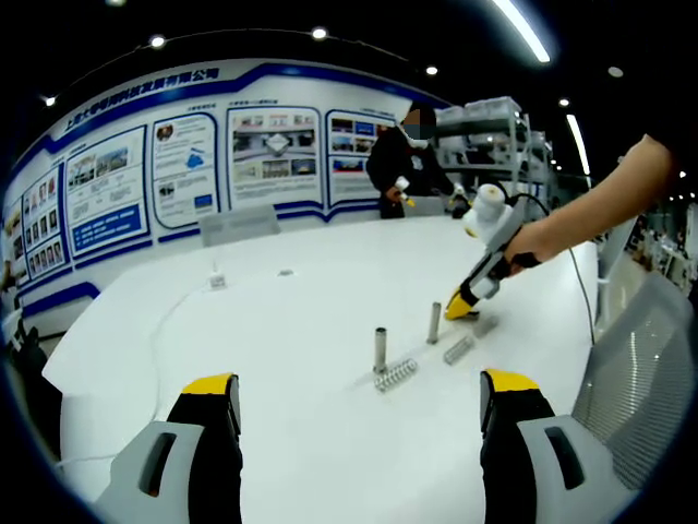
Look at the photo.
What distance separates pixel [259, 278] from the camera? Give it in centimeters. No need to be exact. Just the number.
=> 53
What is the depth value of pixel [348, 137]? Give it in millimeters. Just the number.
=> 2243
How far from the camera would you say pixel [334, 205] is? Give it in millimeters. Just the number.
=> 2417
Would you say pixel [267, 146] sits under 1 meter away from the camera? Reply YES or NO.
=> NO
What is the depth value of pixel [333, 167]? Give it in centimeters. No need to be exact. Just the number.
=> 228
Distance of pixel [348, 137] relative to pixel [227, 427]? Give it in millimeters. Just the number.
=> 2639
